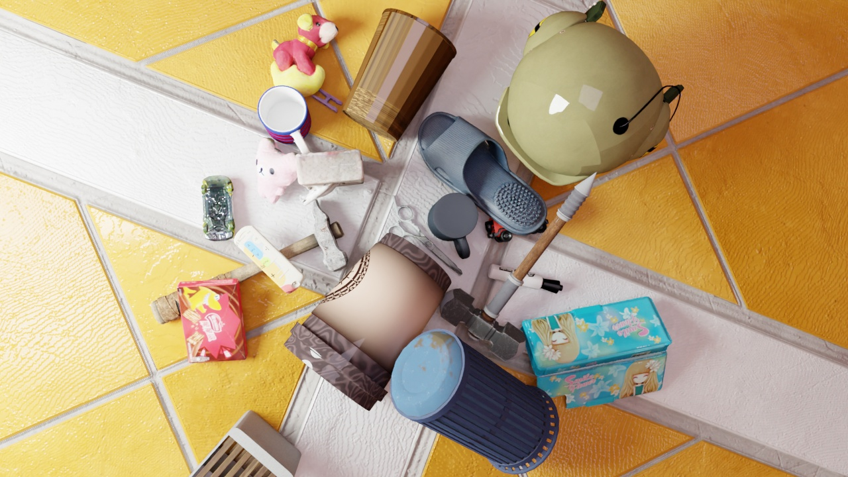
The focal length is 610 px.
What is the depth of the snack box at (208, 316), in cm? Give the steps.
Opposite edges: (207, 280), (217, 361)
Physical span ≈ 12.6 cm
Span in pixels = √((217 − 207)² + (361 − 280)²) = 82 px
Distance from the camera = focal length × physical span / span in pixels = 610 × 12.6 / 82 = 93.7 cm
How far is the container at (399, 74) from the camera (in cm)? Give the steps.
Opposite edges: (425, 21), (367, 129)
Physical span ≈ 19.4 cm
Span in pixels = √((425 − 367)² + (129 − 21)²) = 123 px
Distance from the camera = focal length × physical span / span in pixels = 610 × 19.4 / 123 = 96.2 cm
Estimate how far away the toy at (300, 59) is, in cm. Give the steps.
Opposite edges: (319, 15), (298, 91)
Physical span ≈ 12.7 cm
Span in pixels = √((319 − 298)² + (91 − 15)²) = 79 px
Distance from the camera = focal length × physical span / span in pixels = 610 × 12.7 / 79 = 98.1 cm
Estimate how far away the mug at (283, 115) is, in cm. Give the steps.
Opposite edges: (283, 85), (284, 143)
Physical span ≈ 9.2 cm
Span in pixels = √((284 − 283)² + (143 − 85)²) = 58 px
Distance from the camera = focal length × physical span / span in pixels = 610 × 9.2 / 58 = 96.8 cm
